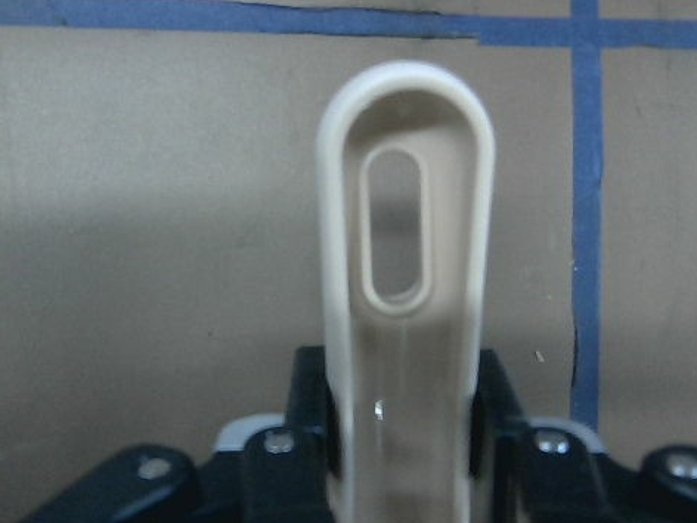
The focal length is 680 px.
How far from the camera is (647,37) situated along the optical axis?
0.762ft

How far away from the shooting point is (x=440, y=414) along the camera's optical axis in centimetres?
15.7

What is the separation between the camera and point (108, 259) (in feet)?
0.724

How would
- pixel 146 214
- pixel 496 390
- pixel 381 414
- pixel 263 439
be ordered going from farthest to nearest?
1. pixel 146 214
2. pixel 381 414
3. pixel 496 390
4. pixel 263 439

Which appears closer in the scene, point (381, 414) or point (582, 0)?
point (381, 414)

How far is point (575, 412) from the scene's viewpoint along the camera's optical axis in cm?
23.3

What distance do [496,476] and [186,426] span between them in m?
0.127

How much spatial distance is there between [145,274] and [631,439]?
171 millimetres

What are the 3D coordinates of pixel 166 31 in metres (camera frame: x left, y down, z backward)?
(0.060, -0.076, -0.222)

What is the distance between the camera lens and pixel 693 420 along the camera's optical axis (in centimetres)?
23.5

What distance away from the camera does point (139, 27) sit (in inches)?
8.65

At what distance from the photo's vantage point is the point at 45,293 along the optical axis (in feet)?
0.718

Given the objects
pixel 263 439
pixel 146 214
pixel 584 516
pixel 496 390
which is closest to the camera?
pixel 584 516

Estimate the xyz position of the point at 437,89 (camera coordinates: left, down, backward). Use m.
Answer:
(-0.018, -0.034, -0.135)

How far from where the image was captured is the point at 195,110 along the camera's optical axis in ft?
0.731

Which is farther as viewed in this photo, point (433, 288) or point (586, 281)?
point (586, 281)

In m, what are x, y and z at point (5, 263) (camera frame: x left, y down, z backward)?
(0.110, 0.001, -0.218)

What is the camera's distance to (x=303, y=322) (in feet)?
0.740

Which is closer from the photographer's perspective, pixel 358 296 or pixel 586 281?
pixel 358 296

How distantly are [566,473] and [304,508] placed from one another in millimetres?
38

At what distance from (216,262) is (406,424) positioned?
0.304 feet

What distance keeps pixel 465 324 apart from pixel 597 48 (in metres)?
0.135

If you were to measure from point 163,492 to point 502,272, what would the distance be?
0.511ft
